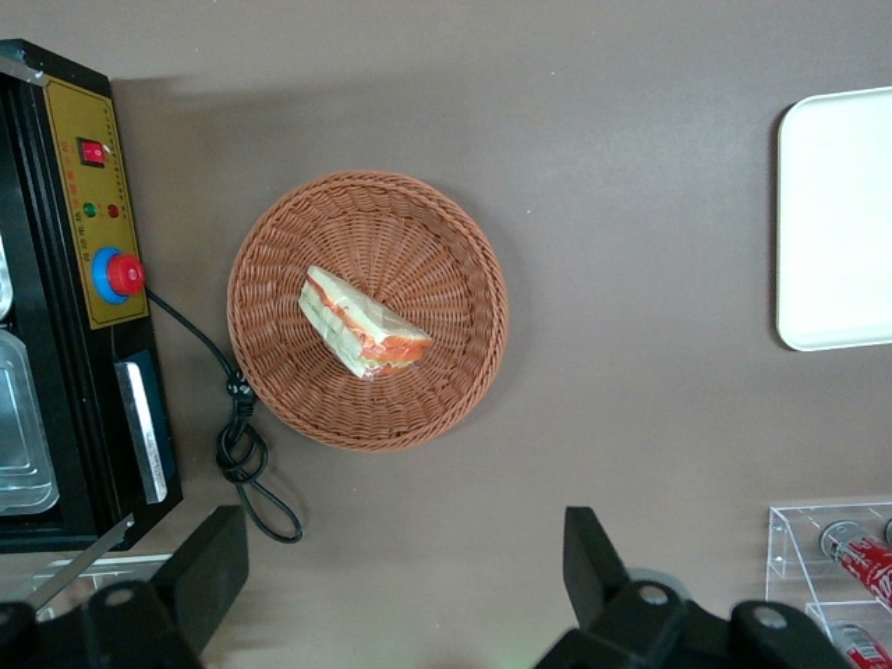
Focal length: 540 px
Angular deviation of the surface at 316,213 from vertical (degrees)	33 degrees
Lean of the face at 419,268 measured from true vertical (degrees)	86 degrees
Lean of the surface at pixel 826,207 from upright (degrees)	90 degrees
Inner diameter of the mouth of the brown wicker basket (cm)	27.2 centimetres
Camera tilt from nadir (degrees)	11 degrees
